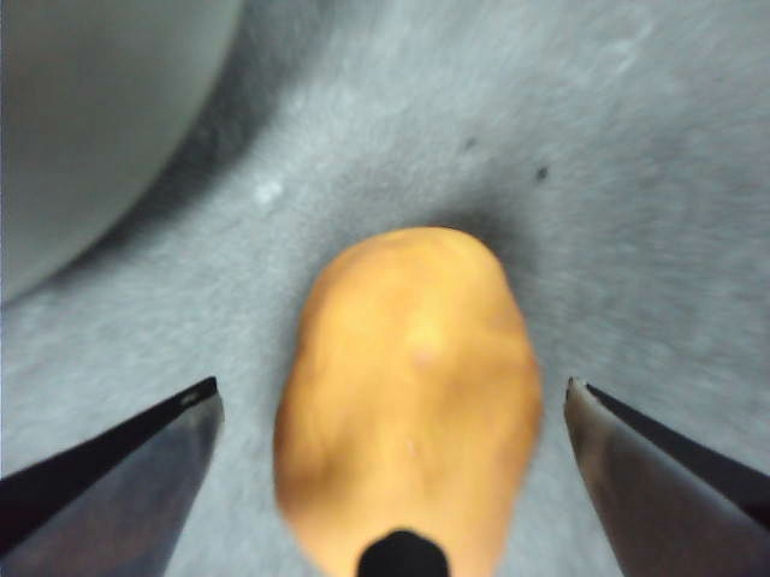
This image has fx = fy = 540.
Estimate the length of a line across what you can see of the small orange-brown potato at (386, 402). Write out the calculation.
True size ≈ 5.7 cm
Endpoints: (282, 402), (540, 402)
Size in pixels = 540 - 282 = 258 px
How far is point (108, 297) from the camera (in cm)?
17.2
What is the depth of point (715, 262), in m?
0.169
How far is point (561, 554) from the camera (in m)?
0.163
